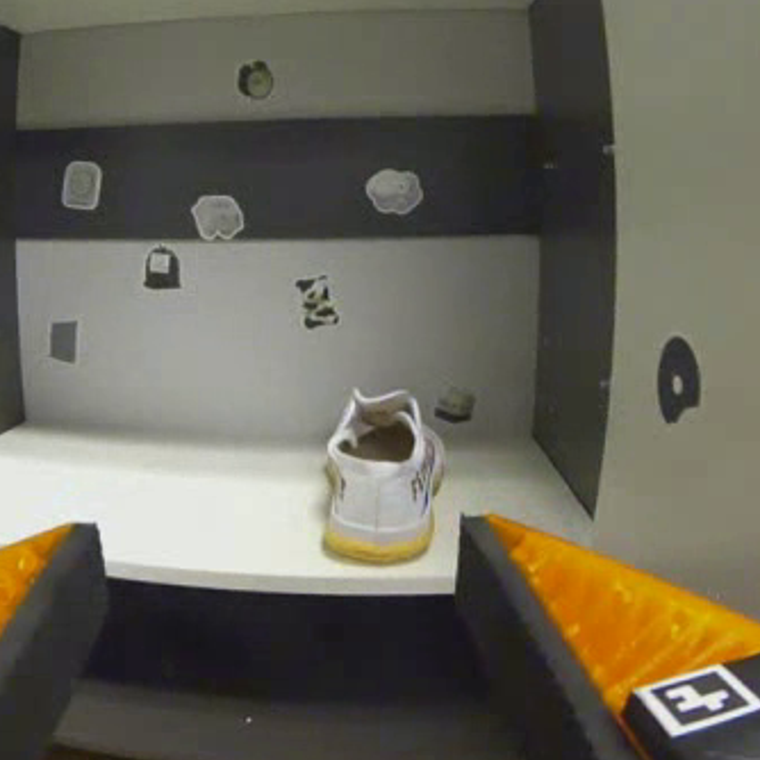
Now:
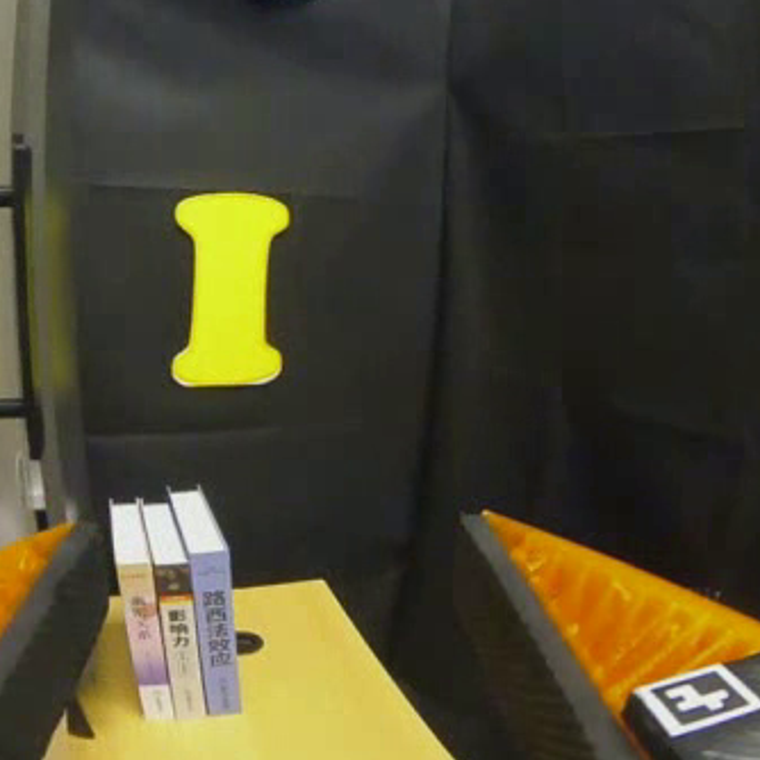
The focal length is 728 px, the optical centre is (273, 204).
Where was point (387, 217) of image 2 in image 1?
out of view
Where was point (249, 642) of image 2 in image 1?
hidden
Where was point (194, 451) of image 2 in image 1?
hidden
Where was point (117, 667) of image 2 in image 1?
hidden
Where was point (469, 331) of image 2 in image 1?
out of view
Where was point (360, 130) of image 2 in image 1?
out of view
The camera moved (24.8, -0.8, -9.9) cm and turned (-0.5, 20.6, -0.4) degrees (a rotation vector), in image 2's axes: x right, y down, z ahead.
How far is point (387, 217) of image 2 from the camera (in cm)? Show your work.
Same point in image 1: out of view, so can't triangulate
Estimated depth ≈ 115.1 cm
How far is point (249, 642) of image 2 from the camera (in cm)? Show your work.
Same point in image 1: hidden, so can't triangulate
Estimated depth ≈ 79.4 cm
